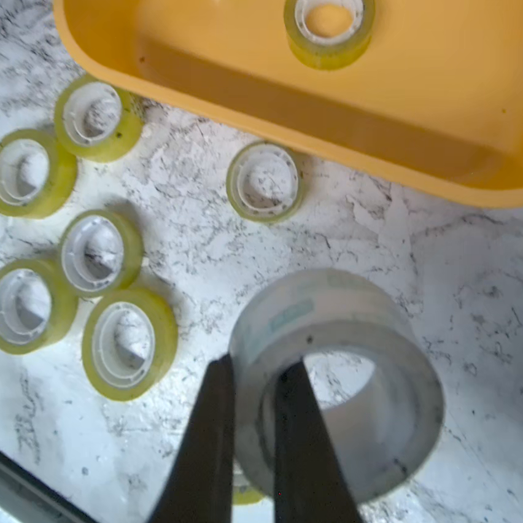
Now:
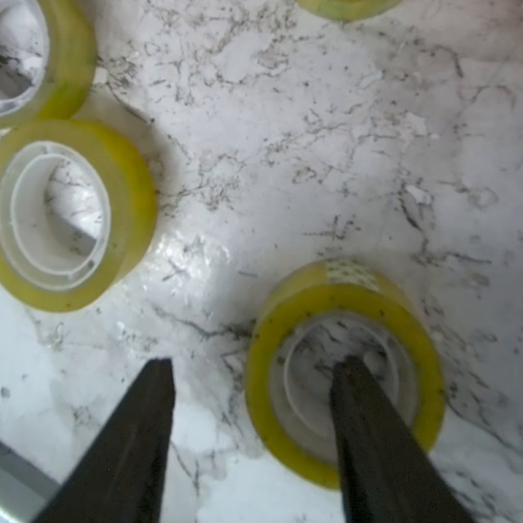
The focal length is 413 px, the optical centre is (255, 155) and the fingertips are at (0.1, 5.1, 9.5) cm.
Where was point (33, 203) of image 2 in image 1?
[109, 338]
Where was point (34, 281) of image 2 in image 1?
[111, 383]
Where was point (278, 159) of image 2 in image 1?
[242, 300]
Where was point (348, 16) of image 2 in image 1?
[270, 222]
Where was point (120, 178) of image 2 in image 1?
[159, 319]
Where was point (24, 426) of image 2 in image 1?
[96, 495]
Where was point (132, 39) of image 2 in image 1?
[162, 240]
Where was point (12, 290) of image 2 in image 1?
[100, 390]
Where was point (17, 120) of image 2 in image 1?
[105, 291]
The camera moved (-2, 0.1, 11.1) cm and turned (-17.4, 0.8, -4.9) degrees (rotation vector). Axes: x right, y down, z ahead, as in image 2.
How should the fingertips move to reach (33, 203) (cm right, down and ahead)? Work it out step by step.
In image 1: (109, 338)
Lens distortion: small
Without the rotation = (109, 338) rotated by (17.4, -0.8, 4.9) degrees = (105, 191)
Parallax in x = 105 - 33 = 72 px
Pixels from centre = 105 - 255 = -150 px
Depth = (focal length * move right - pixels from centre * move ahead) / parallax = (413 * (-2) - (-150) * 11.1) / 72 = (-826 - (-1665)) / 72 = 839 / 72 = 11.7 cm
Right of the camera = (x - centre x) * depth / focal length = (33 - 255) * 11.7 / 413 = -6.3 cm
Down from the camera = (y - centre y) * depth / focal length = (203 - 155) * 11.7 / 413 = 1.4 cm
Offset = (right, down, depth) - fingertips = (-6.3, 1.4, 11.7) - (0.1, 5.1, 9.5) = (-6.4, -3.7, 2.2) cm
Between the fingers? no
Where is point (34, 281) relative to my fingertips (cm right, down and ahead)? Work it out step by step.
In image 1: (111, 383)
Lens distortion: small
Without the rotation = (111, 383) rotated by (17.4, -0.8, 4.9) degrees = (108, 228)
Parallax in x = 108 - 34 = 74 px
Pixels from centre = 108 - 255 = -147 px
Depth = (focal length * move right - pixels from centre * move ahead) / parallax = (413 * (-2) - (-147) * 11.1) / 74 = (-826 - (-1631.7)) / 74 = 805.7 / 74 = 10.9 cm
Right of the camera ~ -5.8 cm
Down from the camera ~ 3.1 cm
Offset = (right, down, depth) - fingertips = (-5.8, 3.1, 10.9) - (0.1, 5.1, 9.5) = (-5.9, -2.0, 1.4) cm
Between the fingers? no
